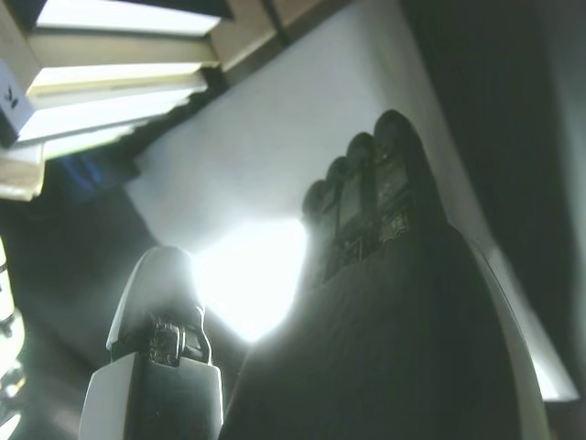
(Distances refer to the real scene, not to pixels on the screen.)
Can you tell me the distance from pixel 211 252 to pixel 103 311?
36.4 cm

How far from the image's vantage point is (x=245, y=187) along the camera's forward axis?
1.514 feet

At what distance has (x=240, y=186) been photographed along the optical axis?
46.5 centimetres

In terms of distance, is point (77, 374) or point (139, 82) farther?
point (77, 374)

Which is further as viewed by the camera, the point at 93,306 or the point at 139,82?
the point at 93,306

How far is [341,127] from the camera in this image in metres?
0.37

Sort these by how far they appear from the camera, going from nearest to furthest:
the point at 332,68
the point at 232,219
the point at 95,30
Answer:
1. the point at 95,30
2. the point at 332,68
3. the point at 232,219

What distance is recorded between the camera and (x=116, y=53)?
0.20 meters

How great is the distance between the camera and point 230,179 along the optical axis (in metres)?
0.47

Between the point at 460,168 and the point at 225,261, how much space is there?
0.44 metres

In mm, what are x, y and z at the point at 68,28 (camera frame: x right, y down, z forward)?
(-147, -123, 175)

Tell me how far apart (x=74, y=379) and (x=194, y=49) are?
75.7cm

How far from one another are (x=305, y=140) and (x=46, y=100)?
26.5 centimetres

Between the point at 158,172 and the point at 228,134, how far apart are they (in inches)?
7.01

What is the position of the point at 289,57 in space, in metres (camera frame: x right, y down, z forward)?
(-0.028, -0.209, 0.357)

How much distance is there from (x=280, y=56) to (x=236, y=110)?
95 millimetres

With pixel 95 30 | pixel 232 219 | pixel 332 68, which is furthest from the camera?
pixel 232 219

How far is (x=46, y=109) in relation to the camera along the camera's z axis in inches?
7.22

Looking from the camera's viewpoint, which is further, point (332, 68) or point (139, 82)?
point (332, 68)

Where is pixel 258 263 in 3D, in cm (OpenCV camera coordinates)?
(-9.5, 5.1, 51.8)

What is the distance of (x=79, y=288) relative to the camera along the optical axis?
2.142ft

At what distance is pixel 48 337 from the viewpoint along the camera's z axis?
2.008ft

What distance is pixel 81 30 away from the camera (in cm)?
18.2
